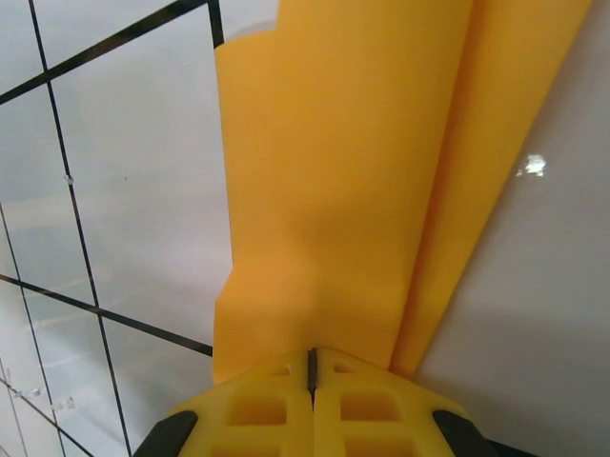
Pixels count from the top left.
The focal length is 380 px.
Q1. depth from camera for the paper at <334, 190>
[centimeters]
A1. 7.9 cm

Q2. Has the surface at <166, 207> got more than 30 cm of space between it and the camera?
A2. No

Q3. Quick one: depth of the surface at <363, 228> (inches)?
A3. 3.1 in

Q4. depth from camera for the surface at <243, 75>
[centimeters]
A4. 8.7 cm

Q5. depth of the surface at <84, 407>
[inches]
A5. 8.2 in

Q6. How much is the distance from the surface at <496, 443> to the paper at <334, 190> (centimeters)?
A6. 5.9 cm

